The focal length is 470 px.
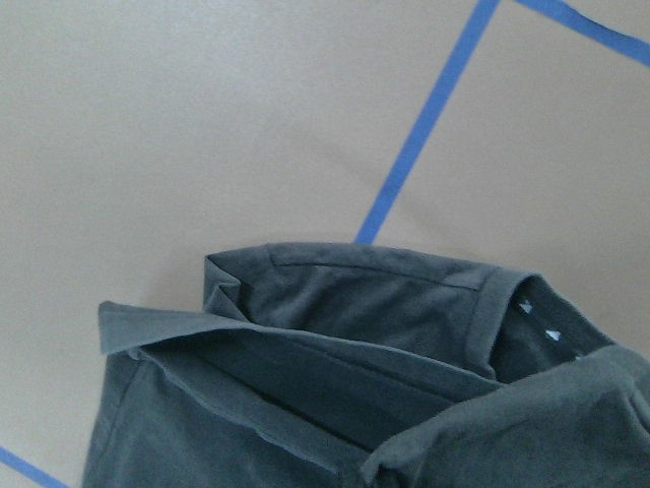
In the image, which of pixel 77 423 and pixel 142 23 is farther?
pixel 77 423

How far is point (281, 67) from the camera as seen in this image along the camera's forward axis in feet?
0.855

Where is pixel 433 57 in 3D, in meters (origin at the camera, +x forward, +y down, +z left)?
(0.248, -0.098, -0.057)

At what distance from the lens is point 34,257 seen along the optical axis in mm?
293

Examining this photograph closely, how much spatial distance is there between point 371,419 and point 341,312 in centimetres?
6.3

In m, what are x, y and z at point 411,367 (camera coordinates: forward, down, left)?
(0.255, 0.068, -0.047)

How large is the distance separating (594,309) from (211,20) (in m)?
0.262

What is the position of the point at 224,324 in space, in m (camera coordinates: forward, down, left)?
(0.265, 0.046, 0.057)

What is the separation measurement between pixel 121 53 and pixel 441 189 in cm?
19.9

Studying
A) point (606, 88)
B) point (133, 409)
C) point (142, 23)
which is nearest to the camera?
point (606, 88)

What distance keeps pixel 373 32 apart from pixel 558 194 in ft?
0.428

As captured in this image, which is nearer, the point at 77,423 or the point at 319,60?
the point at 319,60

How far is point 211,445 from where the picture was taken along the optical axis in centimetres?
28.1

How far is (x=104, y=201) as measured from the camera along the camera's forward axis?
28.1 centimetres

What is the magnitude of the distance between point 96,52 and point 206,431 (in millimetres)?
233

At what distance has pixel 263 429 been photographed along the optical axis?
269mm

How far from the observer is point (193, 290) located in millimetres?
277

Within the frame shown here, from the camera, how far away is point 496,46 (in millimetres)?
243

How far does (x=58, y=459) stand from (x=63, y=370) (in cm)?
6.2

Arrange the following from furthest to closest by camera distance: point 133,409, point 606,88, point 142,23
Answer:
1. point 133,409
2. point 142,23
3. point 606,88

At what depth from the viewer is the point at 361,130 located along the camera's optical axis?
0.847 feet

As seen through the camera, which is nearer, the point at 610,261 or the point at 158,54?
the point at 610,261

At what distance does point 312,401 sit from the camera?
0.887 ft
